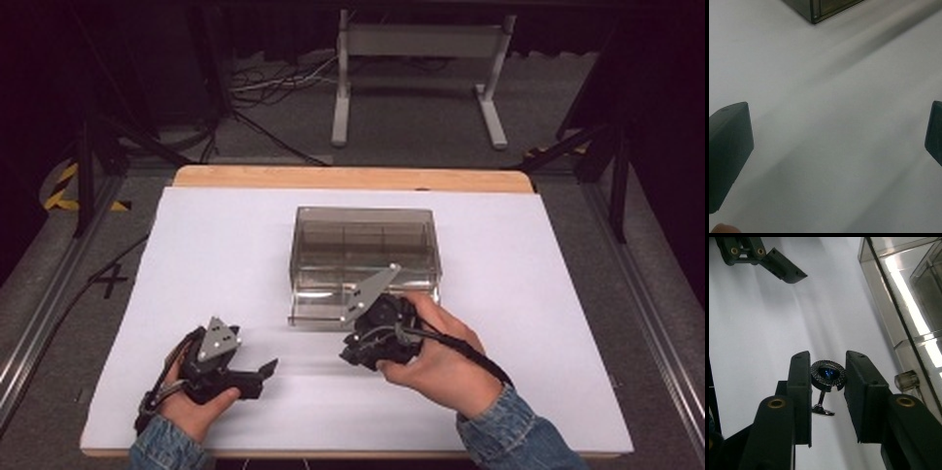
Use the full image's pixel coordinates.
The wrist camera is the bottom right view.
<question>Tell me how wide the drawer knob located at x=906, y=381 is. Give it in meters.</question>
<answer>0.013 meters.</answer>
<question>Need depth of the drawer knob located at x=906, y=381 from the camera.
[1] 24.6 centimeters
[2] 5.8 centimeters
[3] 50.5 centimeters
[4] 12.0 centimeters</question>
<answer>4</answer>
